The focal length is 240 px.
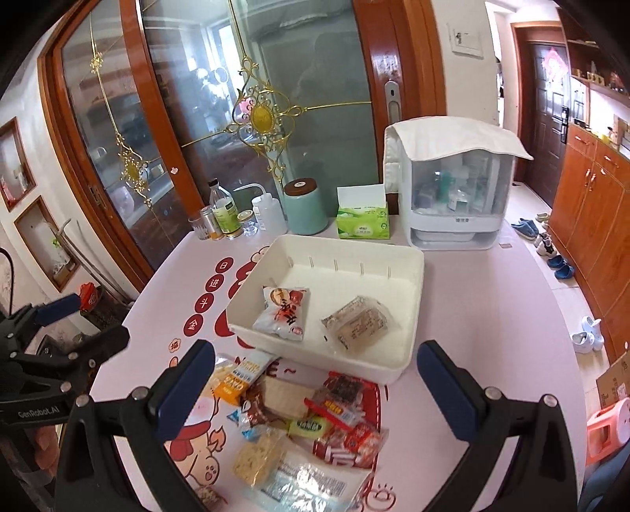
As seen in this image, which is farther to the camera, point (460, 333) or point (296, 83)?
point (296, 83)

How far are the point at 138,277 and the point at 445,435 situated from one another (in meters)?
1.537

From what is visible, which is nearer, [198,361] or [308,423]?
[198,361]

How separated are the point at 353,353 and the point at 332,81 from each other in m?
0.590

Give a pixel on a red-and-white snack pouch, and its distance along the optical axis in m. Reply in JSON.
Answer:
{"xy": [282, 312], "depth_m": 0.423}

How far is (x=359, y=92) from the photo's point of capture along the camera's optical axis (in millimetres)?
457

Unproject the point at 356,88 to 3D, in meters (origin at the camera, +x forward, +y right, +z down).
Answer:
(0.451, 0.098, -0.440)

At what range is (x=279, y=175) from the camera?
650 mm

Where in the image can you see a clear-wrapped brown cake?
(360, 321)

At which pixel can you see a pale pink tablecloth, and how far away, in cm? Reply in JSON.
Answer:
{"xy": [491, 315], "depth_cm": 36.4}

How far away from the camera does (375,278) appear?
485 millimetres

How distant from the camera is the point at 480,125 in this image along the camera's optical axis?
319 mm

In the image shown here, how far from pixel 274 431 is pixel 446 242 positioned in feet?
1.637

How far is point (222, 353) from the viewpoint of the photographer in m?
0.424

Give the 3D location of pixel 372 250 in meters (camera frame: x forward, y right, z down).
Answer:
(0.450, 0.107, -0.039)

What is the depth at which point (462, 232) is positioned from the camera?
0.454 m

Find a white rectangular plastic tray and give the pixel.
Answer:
[414, 299]

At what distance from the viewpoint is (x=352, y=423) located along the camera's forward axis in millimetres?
278

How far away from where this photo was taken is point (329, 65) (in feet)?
1.366

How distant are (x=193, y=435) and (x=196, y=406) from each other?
2.25 inches
